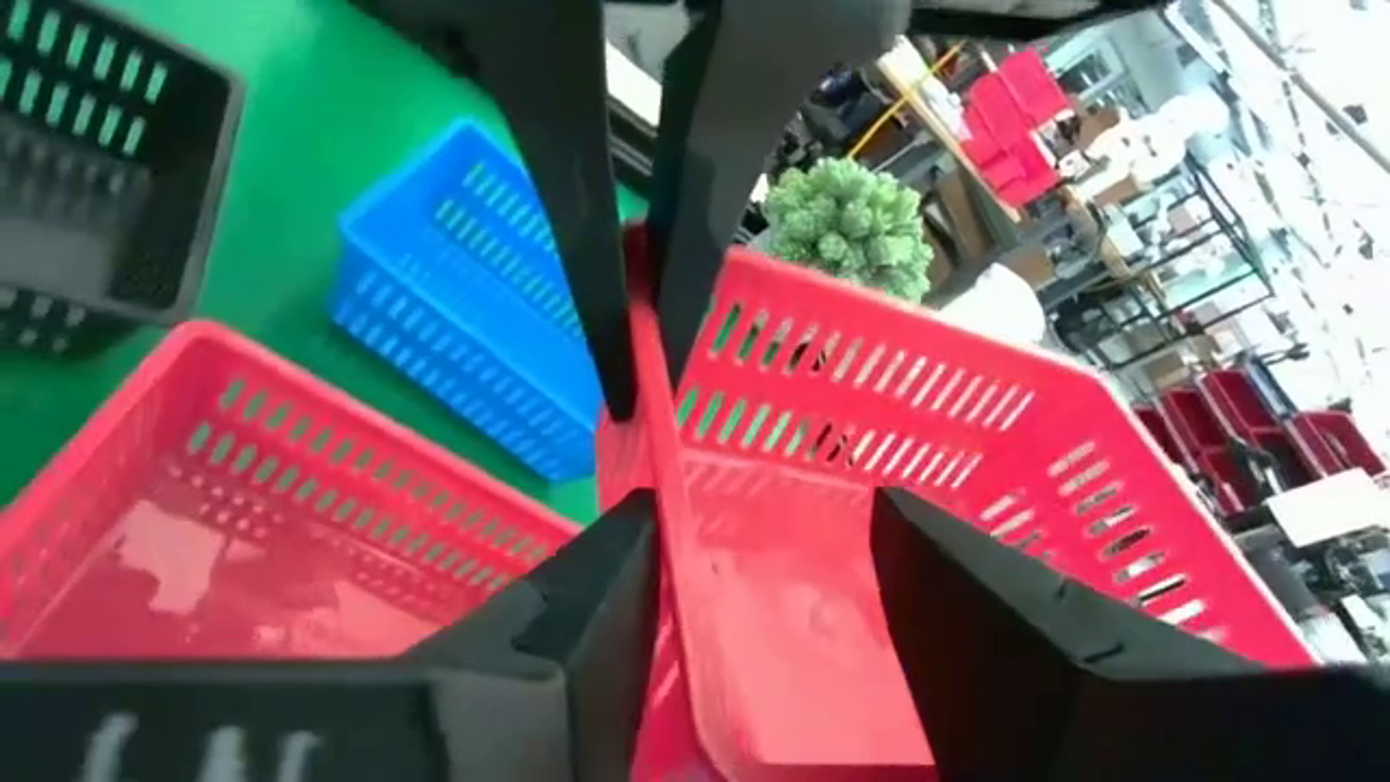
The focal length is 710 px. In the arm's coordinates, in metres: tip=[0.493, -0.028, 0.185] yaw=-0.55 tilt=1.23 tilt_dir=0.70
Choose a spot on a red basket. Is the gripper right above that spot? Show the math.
Red basket: at (841, 398)
Spot straight below the gripper: (320, 768)
Gap right in the image ~ 0.058 m
Gap up in the image ~ 0.076 m
Image right, in the arm's axes = (cos(yaw), sin(yaw)) = (cos(-0.55), sin(-0.55)) = (0.853, -0.523)
Image up, in the arm's axes = (-sin(yaw), cos(yaw)) = (0.523, 0.853)
Move = gap right * image right + gap up * image up = 0.058 * (0.853, -0.523) + 0.076 * (0.523, 0.853) = (0.089, 0.034) m
New position = tip + move = (0.493, -0.028) + (0.089, 0.034) = (0.582, 0.006) m
Distance to move = sqrt(0.089**2 + 0.034**2) = 0.095 m
Lined up (within 0.02 m)? 0.095 >= 0.02, so no
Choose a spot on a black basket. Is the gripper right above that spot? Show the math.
Black basket: at (118, 107)
Spot straight below the gripper: (320, 768)
Gap right in the image ~ -0.145 m
Gap up in the image ~ 0.173 m
Image right, in the arm's axes = (cos(yaw), sin(yaw)) = (cos(-0.55), sin(-0.55)) = (0.853, -0.523)
Image up, in the arm's axes = (-sin(yaw), cos(yaw)) = (0.523, 0.853)
Move = gap right * image right + gap up * image up = -0.145 * (0.853, -0.523) + 0.173 * (0.523, 0.853) = (-0.033, 0.223) m
New position = tip + move = (0.493, -0.028) + (-0.033, 0.223) = (0.460, 0.195) m
Distance to move = sqrt((-0.033)**2 + 0.223**2) = 0.225 m
Lined up (within 0.02 m)? 0.225 >= 0.02, so no
